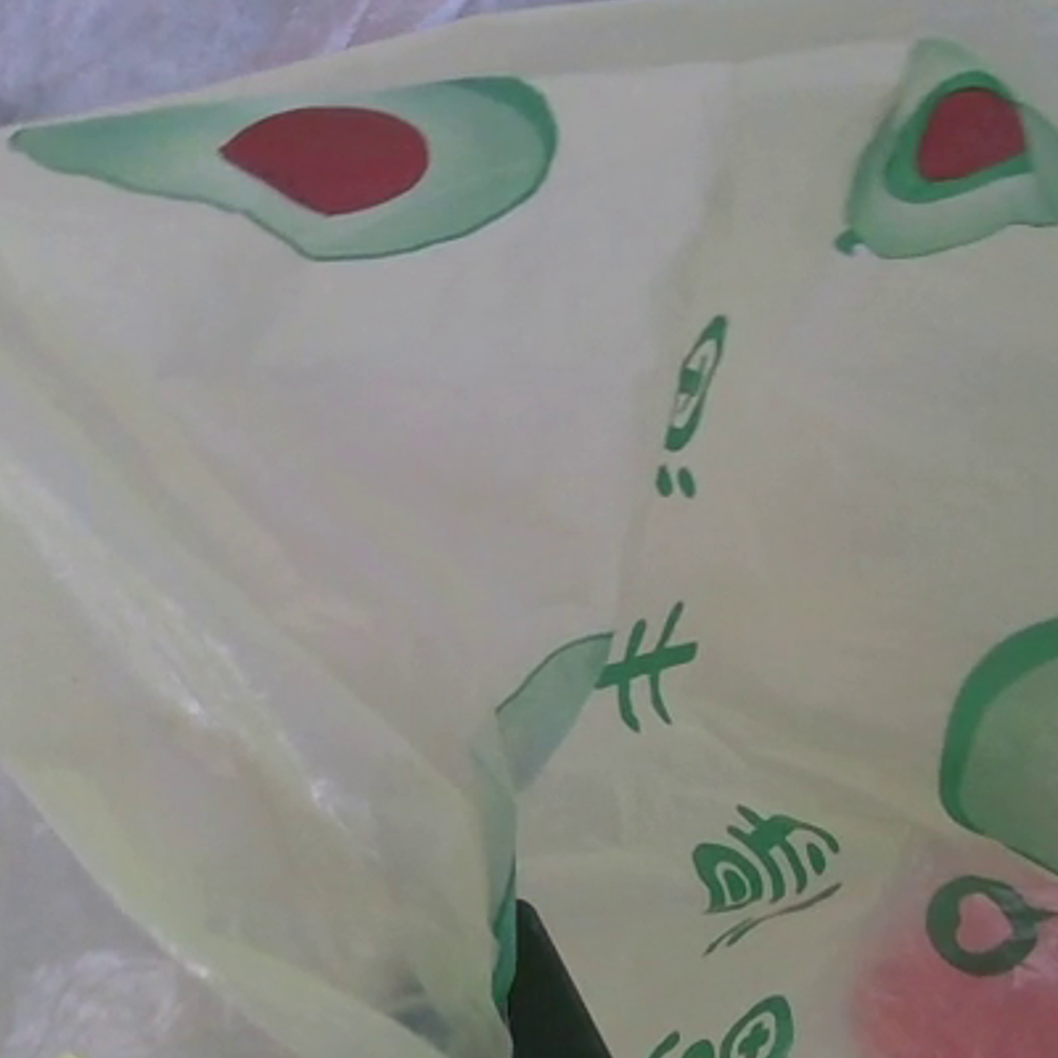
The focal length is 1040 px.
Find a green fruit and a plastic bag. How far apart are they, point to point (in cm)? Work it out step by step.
Green fruit: pixel (961, 162), depth ≈ 24.4 cm
Plastic bag: pixel (654, 382), depth ≈ 25.4 cm
Gap in the image plane ≈ 8.8 cm
Depth gap = 25.4 - 24.4 = 1.0 cm
Straight-line distance = √(gap in the image plane² + depth gap²) = √(8.8² + 1.0²) = 8.9 cm
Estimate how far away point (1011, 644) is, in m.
0.22
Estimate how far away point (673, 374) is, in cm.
25.4
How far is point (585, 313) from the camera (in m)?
0.26
